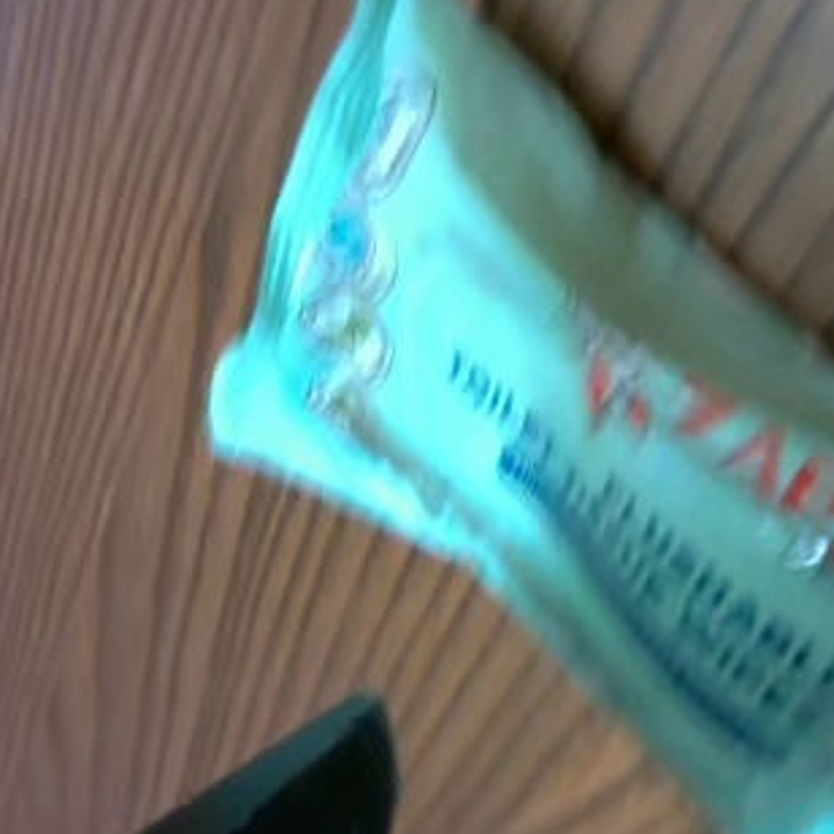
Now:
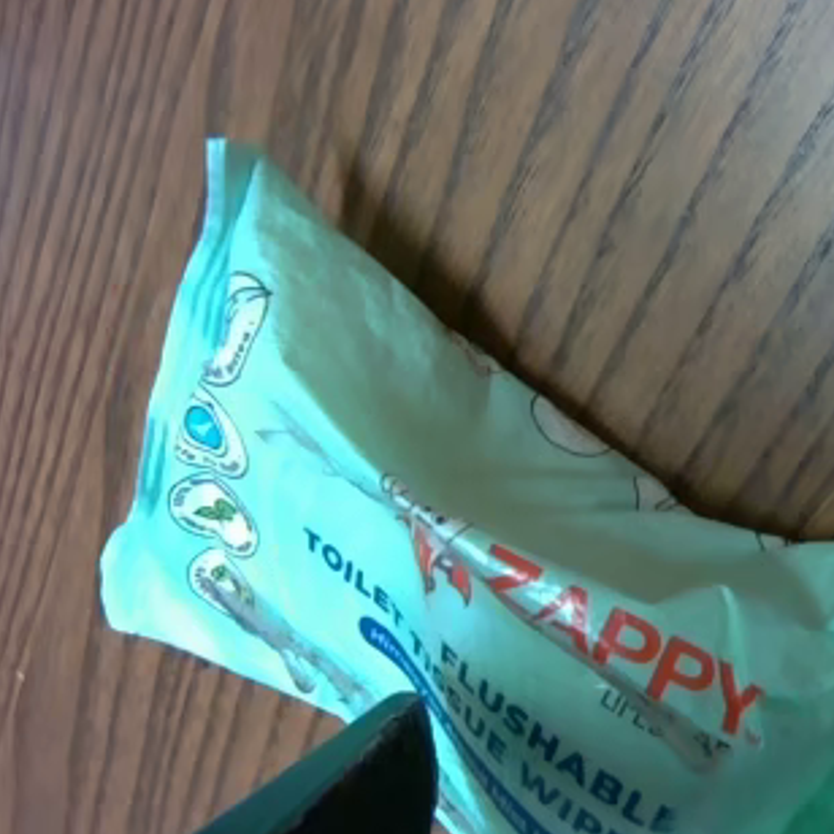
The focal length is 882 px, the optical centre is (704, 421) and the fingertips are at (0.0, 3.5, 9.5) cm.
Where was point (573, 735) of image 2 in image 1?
[747, 582]
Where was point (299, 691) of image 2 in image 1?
[423, 520]
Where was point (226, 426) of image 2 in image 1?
[372, 239]
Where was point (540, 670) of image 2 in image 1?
[716, 514]
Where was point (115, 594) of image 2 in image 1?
[222, 417]
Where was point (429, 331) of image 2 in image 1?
[586, 154]
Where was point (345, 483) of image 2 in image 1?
[512, 305]
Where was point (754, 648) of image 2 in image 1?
out of view
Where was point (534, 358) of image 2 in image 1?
[681, 192]
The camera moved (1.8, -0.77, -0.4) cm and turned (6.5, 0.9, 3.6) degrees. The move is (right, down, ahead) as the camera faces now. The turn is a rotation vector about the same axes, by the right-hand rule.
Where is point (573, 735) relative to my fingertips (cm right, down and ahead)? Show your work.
Same point in image 1: (747, 582)
Lens distortion: small
Corrected for the turn = (747, 582) rotated by (-6.5, -0.9, -3.6) degrees = (748, 685)
Shift in x = 748 - 573 = 175 px
Pixels from centre = 748 - 704 = 44 px
Depth = (focal length * move right - pixels from centre * move ahead) / shift = (882 * 1.8 - 44 * (-0.4)) / 175 = (1587.6 - (-17.6)) / 175 = 1605.2 / 175 = 9.2 cm
Right of the camera = (x - centre x) * depth / focal length = (573 - 704) * 9.2 / 882 = -1.4 cm
Down from the camera = (y - centre y) * depth / focal length = (735 - 421) * 9.2 / 882 = 3.3 cm
From the fingertips = (right, down, depth) - fingertips = (-1.4, 3.3, 9.2) - (0.0, 3.5, 9.5) = (-1.4, -0.2, -0.3) cm
Between the fingers? yes
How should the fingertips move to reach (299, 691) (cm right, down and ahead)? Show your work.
Same point in image 1: (423, 520)
Lens distortion: small
Corrected for the turn = (423, 520) rotated by (-6.5, -0.9, -3.6) degrees = (412, 642)
Shift in x = 412 - 299 = 113 px
Pixels from centre = 412 - 704 = -292 px
Depth = (focal length * move right - pixels from centre * move ahead) / shift = (882 * 1.8 - (-292) * (-0.4)) / 113 = (1587.6 - 116.8) / 113 = 1470.8 / 113 = 13.0 cm
Right of the camera = (x - centre x) * depth / focal length = (299 - 704) * 13.0 / 882 = -6.0 cm
Down from the camera = (y - centre y) * depth / focal length = (691 - 421) * 13.0 / 882 = 4.0 cm
From the fingertips = (right, down, depth) - fingertips = (-6.0, 4.0, 13.0) - (0.0, 3.5, 9.5) = (-6.0, 0.5, 3.5) cm
Between the fingers? no
